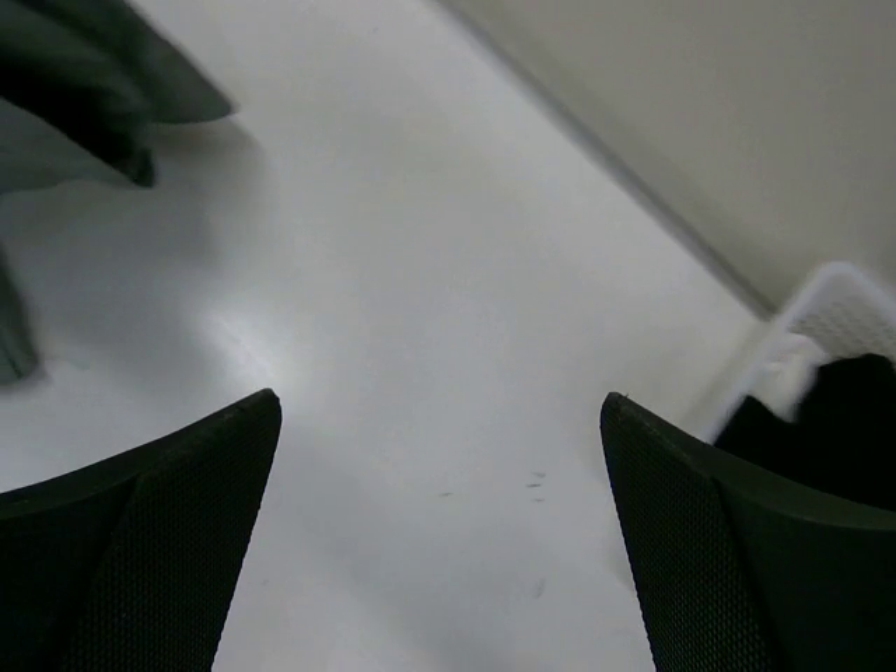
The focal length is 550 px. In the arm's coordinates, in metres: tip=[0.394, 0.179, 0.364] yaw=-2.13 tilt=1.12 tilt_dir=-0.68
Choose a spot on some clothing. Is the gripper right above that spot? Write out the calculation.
Clothing: at (84, 84)
Where the gripper would land: (359, 443)
Error right in the image ≈ -0.197 m
Error up in the image ≈ 0.222 m
Image right, in the arm's axes = (cos(yaw), sin(yaw)) = (cos(-2.13), sin(-2.13)) = (-0.531, -0.848)
Image up, in the arm's axes = (-sin(yaw), cos(yaw)) = (0.848, -0.531)
Move = error right × image right + error up × image up = -0.197 × (-0.531, -0.848) + 0.222 × (0.848, -0.531) = (0.293, 0.049) m
Target = tip + move = (0.394, 0.179) + (0.293, 0.049) = (0.687, 0.228) m
Distance to move = √(0.293² + 0.049²) = 0.297 m
Lined up (within 0.02 m)? 0.297 ≥ 0.02, so no
